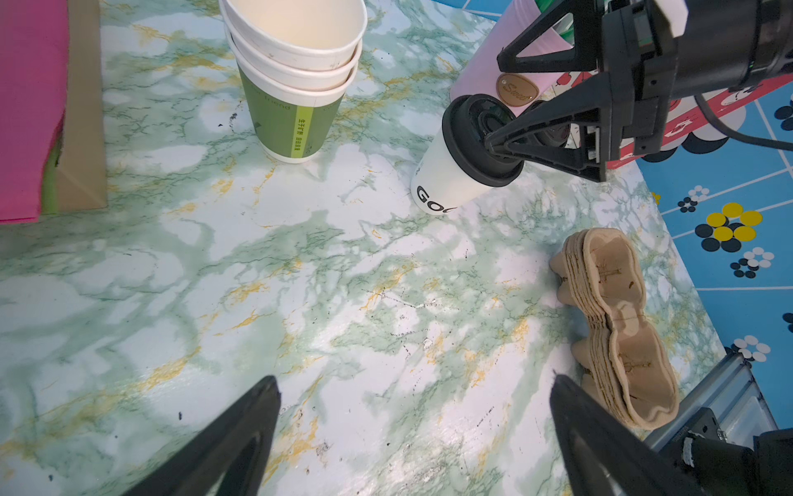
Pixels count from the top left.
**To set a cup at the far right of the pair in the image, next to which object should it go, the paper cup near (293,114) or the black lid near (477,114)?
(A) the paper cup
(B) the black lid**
(B) the black lid

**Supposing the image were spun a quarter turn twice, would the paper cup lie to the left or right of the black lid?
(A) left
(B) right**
(B) right

